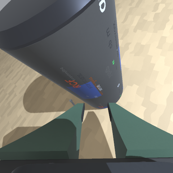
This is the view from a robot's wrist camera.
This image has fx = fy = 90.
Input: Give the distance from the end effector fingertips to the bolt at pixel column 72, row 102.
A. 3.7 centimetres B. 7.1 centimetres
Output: B.
